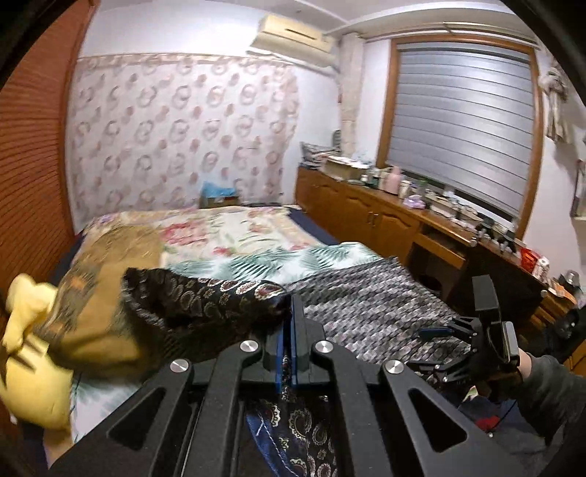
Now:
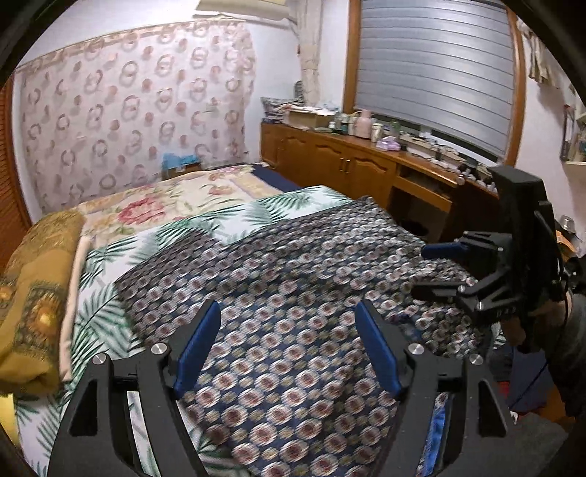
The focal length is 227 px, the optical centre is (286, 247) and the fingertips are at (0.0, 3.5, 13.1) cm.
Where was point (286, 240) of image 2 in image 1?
[334, 284]
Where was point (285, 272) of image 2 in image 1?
[334, 308]
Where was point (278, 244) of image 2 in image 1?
[329, 287]
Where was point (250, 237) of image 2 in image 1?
[307, 278]
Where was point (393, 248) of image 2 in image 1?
[409, 298]
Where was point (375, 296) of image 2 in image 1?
[393, 331]
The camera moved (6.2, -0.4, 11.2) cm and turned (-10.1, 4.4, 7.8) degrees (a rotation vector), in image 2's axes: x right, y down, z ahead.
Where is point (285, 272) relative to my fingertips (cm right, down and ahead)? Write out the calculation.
Match in image 1: (334, 308)
Lens distortion: too large to triangulate
Depth by eye ≈ 26.2 cm
Right of the camera = (x − centre x) × depth ÷ focal length = (285 − 286) × 26.2 ÷ 227 = -0.1 cm
Down from the camera = (y − centre y) × depth ÷ focal length = (272 − 247) × 26.2 ÷ 227 = 2.9 cm
From the fingertips = (right, down, depth) − fingertips = (-0.1, 2.9, 26.2) − (0.0, 3.5, 13.1) = (-0.1, -0.6, 13.1) cm
Between the fingers? no
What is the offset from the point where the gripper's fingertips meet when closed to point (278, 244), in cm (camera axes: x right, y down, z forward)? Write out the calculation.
Match in image 1: (329, 287)
Lens distortion: small
Corrected for the turn = (329, 287) rotated by (10.1, -4.4, -7.8) degrees = (313, 242)
Parallax in x = 313 − 278 = 35 px
Pixels from centre = 313 − 286 = 27 px
Depth = (focal length × move right − pixels from centre × move ahead) ÷ parallax = (227 × 6.2 − 27 × 11.2) ÷ 35 = (1407.4 − 302.4) ÷ 35 = 1105 ÷ 35 = 31.6 cm
Right of the camera = (x − centre x) × depth ÷ focal length = (278 − 286) × 31.6 ÷ 227 = -1.1 cm
Down from the camera = (y − centre y) × depth ÷ focal length = (244 − 247) × 31.6 ÷ 227 = -0.4 cm
From the fingertips = (right, down, depth) − fingertips = (-1.1, -0.4, 31.6) − (0.0, 3.5, 13.1) = (-1.1, -3.9, 18.5) cm
Between the fingers? no
